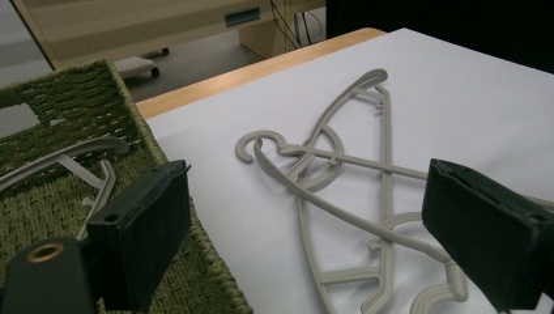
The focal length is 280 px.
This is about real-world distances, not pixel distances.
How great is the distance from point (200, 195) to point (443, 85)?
0.419m

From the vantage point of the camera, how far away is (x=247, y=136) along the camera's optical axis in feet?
1.231

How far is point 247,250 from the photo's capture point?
0.259 meters

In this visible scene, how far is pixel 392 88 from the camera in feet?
1.515

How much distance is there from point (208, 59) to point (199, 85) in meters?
1.587

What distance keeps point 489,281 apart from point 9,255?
1.156 ft

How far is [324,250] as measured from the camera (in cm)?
25.7

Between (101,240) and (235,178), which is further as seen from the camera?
(235,178)

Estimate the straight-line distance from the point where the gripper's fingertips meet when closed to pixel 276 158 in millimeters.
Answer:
234

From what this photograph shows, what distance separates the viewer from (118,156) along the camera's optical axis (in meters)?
0.349

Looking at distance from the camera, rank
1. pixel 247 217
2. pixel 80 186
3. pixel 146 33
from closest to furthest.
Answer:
pixel 247 217
pixel 80 186
pixel 146 33

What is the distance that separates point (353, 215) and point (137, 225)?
23.8 centimetres

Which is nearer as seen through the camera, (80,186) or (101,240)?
(101,240)

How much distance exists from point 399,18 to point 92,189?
48.49 inches

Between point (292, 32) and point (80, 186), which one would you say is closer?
point (80, 186)

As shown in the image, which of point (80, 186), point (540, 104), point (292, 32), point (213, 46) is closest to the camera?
point (80, 186)

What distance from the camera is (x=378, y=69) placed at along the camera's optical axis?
0.455m

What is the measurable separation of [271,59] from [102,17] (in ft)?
3.249

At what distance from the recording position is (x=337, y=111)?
1.378 ft

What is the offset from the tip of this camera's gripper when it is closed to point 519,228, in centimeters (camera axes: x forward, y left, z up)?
(-5.1, -4.4, -0.8)

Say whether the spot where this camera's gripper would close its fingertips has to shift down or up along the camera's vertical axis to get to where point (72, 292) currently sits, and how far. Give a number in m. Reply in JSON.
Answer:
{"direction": "down", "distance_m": 0.016}

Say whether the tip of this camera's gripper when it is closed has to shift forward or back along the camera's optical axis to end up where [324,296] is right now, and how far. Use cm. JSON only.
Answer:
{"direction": "forward", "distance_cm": 10.7}

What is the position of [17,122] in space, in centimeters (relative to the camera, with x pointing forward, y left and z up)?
(113.4, 104.8, 13.8)

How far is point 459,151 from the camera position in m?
0.347

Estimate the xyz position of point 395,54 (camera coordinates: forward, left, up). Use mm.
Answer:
(558, -232, 202)

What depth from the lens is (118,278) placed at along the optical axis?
0.063 meters

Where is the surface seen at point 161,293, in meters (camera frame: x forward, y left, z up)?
(0.227, 0.094, -0.110)
